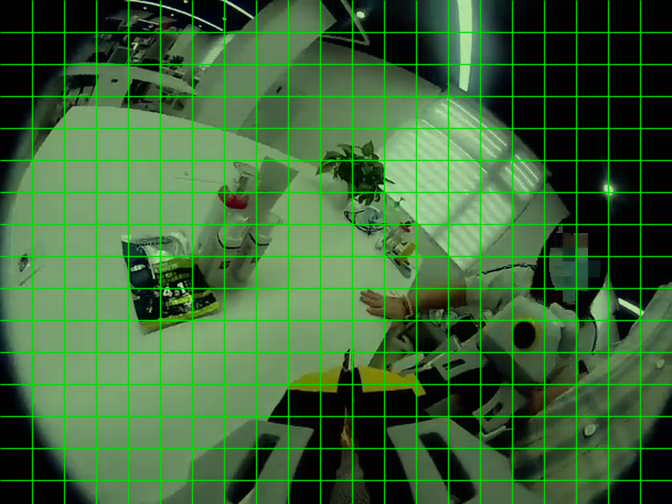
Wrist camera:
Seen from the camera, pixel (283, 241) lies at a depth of 51 cm.
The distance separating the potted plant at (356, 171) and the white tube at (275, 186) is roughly 83 cm.
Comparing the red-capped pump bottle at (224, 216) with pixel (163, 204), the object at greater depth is pixel (163, 204).
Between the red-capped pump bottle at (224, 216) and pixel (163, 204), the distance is 20 cm.
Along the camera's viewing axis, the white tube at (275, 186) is 28 cm out.
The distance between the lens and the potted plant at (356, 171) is 102 cm.
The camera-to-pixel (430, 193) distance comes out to 229 cm.
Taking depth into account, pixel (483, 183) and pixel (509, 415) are 264 cm apart.
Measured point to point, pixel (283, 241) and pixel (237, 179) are 28 cm apart.
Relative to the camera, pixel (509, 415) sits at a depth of 10 cm.
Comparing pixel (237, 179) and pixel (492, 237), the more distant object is pixel (492, 237).
